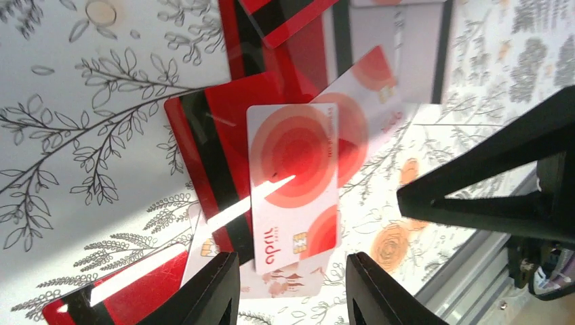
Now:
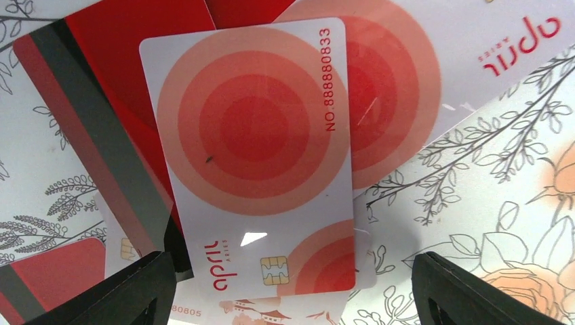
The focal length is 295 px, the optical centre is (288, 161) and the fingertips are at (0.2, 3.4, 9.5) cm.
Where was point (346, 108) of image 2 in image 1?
[336, 146]
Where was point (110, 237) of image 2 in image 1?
[195, 240]
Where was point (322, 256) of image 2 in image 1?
[322, 228]
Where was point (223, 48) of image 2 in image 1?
[288, 113]
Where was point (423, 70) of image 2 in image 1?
[362, 130]
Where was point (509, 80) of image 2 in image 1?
[388, 136]
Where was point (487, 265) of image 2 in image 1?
[383, 224]
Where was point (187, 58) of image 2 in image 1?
[271, 118]
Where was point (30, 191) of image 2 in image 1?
[133, 210]
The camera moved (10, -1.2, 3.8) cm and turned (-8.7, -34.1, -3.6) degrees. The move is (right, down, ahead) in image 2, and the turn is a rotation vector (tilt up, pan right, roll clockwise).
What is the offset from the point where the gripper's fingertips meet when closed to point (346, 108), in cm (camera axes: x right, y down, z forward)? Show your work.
Match in image 1: (336, 146)
Lens distortion: small
Corrected for the turn = (336, 146) rotated by (8.7, 34.1, 3.6) degrees = (574, 96)
Parallax in x = 574 - 346 = 228 px
Pixels from centre = 574 - 288 = 286 px
Depth = (focal length * move right - pixels from centre * move ahead) / parallax = (295 * 10 - 286 * 3.8) / 228 = (2950 - 1086.8) / 228 = 1863.2 / 228 = 8.2 cm
Right of the camera = (x - centre x) * depth / focal length = (346 - 288) * 8.2 / 295 = 1.6 cm
Down from the camera = (y - centre y) * depth / focal length = (108 - 161) * 8.2 / 295 = -1.5 cm
From the fingertips = (right, down, depth) - fingertips = (1.6, -1.5, 8.2) - (0.2, 3.4, 9.5) = (1.4, -4.9, -1.3) cm
Would the fingertips close on that exact spot? no
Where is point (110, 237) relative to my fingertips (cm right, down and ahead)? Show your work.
Match in image 1: (195, 240)
Lens distortion: small
Corrected for the turn = (195, 240) rotated by (8.7, 34.1, 3.6) degrees = (373, 192)
Parallax in x = 373 - 110 = 263 px
Pixels from centre = 373 - 288 = 85 px
Depth = (focal length * move right - pixels from centre * move ahead) / parallax = (295 * 10 - 85 * 3.8) / 263 = (2950 - 323) / 263 = 2627 / 263 = 10.0 cm
Right of the camera = (x - centre x) * depth / focal length = (110 - 288) * 10.0 / 295 = -6.0 cm
Down from the camera = (y - centre y) * depth / focal length = (237 - 161) * 10.0 / 295 = 2.6 cm
From the fingertips = (right, down, depth) - fingertips = (-6.0, 2.6, 10.0) - (0.2, 3.4, 9.5) = (-6.2, -0.8, 0.5) cm
Would the fingertips close on that exact spot? no
